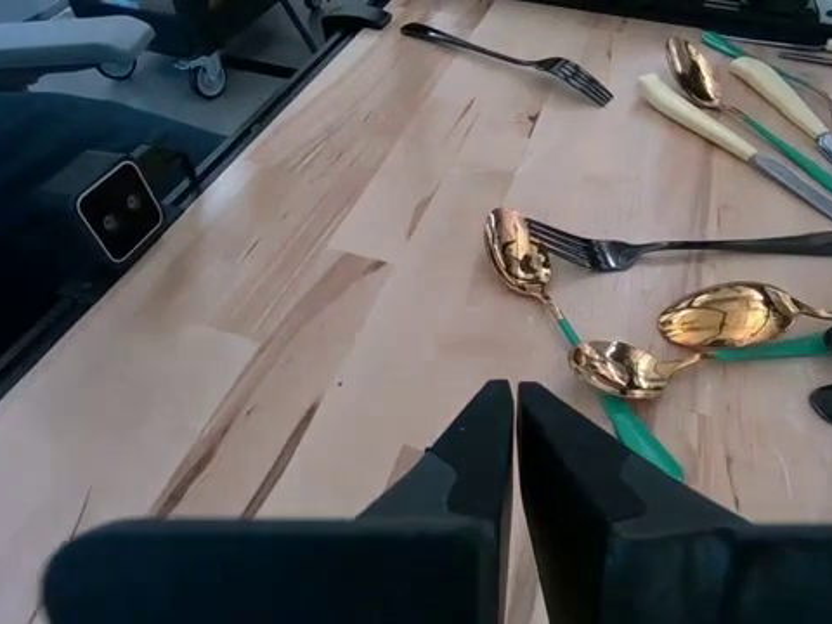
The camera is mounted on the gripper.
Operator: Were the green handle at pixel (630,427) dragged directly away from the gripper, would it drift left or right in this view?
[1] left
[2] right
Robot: [2] right
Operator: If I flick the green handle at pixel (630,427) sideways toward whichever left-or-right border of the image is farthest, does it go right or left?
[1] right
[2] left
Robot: [2] left
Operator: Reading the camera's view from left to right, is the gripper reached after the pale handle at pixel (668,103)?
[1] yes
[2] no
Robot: [2] no
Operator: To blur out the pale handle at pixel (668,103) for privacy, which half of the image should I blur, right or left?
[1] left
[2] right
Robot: [2] right
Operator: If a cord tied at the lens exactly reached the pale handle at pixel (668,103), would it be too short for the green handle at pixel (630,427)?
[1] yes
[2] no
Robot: [2] no
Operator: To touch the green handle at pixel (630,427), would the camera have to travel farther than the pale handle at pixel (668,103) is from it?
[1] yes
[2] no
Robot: [2] no
